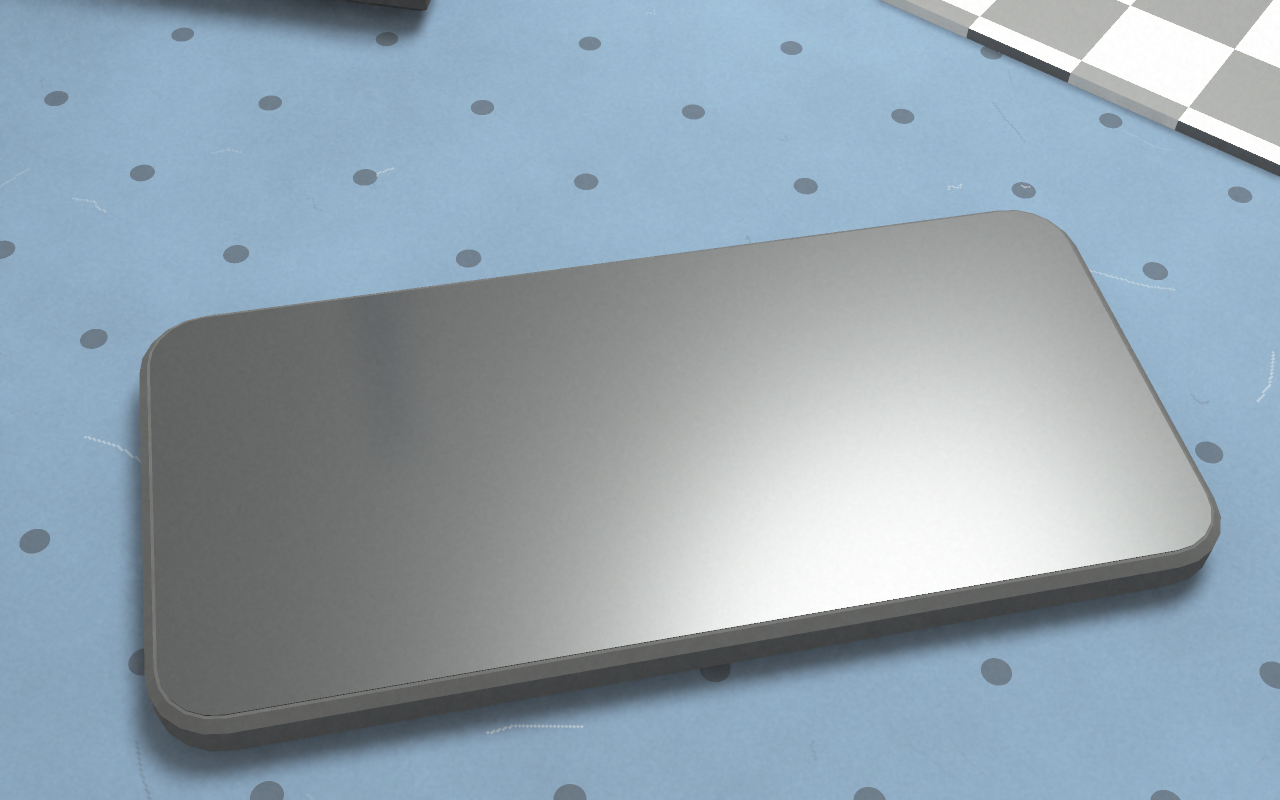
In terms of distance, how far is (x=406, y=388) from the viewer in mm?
249

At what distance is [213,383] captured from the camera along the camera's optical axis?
0.248m

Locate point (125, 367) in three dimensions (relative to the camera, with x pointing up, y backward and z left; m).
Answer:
(0.005, -0.260, 0.086)

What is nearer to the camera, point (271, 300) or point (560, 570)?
point (560, 570)

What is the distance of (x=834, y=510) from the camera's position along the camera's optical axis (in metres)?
0.236

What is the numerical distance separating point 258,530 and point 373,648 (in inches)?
1.08

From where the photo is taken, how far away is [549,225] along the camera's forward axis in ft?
0.935

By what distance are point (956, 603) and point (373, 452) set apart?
0.298ft

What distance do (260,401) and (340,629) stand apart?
4.5cm

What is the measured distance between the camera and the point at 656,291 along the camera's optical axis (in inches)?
10.39

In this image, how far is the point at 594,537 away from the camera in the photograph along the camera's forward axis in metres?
0.232

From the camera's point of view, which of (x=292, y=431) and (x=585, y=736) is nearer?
(x=585, y=736)

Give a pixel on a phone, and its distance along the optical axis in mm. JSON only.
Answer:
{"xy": [640, 473], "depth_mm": 239}

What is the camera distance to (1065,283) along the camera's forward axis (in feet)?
0.879

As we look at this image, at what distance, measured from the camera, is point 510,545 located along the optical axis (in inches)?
9.07

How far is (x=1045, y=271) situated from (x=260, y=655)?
0.477ft

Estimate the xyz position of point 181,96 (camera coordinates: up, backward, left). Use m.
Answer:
(0.059, -0.305, 0.089)
